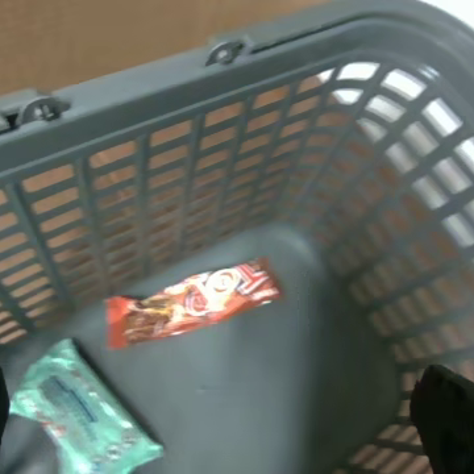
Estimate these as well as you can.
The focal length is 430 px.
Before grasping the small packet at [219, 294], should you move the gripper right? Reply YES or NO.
YES

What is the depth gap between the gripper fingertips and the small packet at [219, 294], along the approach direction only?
277mm

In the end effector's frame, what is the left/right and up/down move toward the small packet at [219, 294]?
right by 11mm, then down by 160mm

